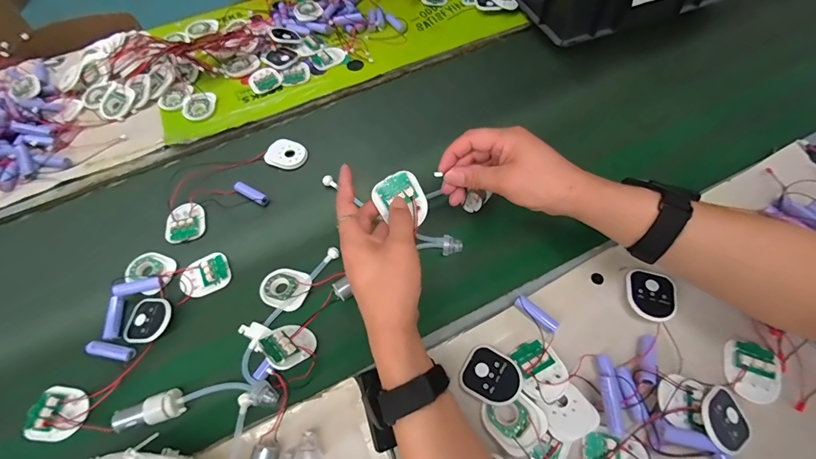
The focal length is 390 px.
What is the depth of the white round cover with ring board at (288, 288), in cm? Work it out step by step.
Edges: (262, 280), (307, 295)
True size ≈ 5.5 cm
Size in the image = sqrt((307 - 262)^2 + (295 - 280)^2) = 47 px
Distance from the camera = focal length * true size / size in the image = 390 * 5.5 / 47 = 45.6 cm
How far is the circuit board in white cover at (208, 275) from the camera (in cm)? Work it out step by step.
Edges: (179, 287), (229, 265)
True size ≈ 6.6 cm
Size in the image = sqrt((229 - 179)^2 + (287 - 265)^2) = 55 px
Distance from the camera = focal length * true size / size in the image = 390 * 6.6 / 55 = 46.8 cm
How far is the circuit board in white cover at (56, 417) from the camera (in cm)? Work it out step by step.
Edges: (26, 414), (88, 414)
True size ≈ 6.3 cm
Size in the image = 88 - 26 = 62 px
Distance from the camera = focal length * true size / size in the image = 390 * 6.3 / 62 = 39.6 cm
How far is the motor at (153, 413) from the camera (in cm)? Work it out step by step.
Edges: (111, 425), (184, 399)
True size ≈ 7.7 cm
Size in the image = sqrt((184 - 111)^2 + (425 - 399)^2) = 77 px
Distance from the camera = focal length * true size / size in the image = 390 * 7.7 / 77 = 39.0 cm
